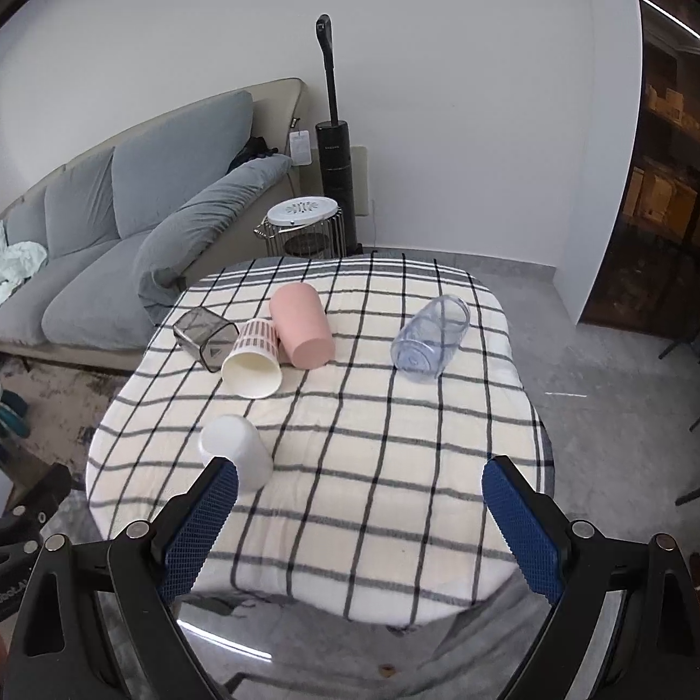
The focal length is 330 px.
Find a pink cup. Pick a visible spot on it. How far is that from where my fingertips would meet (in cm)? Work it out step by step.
Where the fingertips would meet: pixel (362, 461), depth ≈ 12.9 cm
Pink cup: pixel (296, 307), depth ≈ 41.2 cm
Ahead = object depth - fingertip depth = 41.2 - 12.9 = 28.3 cm
Right of the fingertips ≈ -8.2 cm
Down from the fingertips ≈ -11.7 cm
Straight-line distance = sqrt(ahead^2 + right^2 + down^2) = sqrt(28.3^2 + (-8.2)^2 + (-11.7)^2) = 31.7 cm
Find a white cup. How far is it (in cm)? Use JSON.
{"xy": [233, 438], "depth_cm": 28.3}
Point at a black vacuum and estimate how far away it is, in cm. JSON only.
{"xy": [332, 134], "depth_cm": 87.1}
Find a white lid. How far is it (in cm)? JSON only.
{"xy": [305, 209], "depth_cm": 72.6}
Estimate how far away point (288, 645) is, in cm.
52.9
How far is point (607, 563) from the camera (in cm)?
5.1
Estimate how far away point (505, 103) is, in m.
0.86
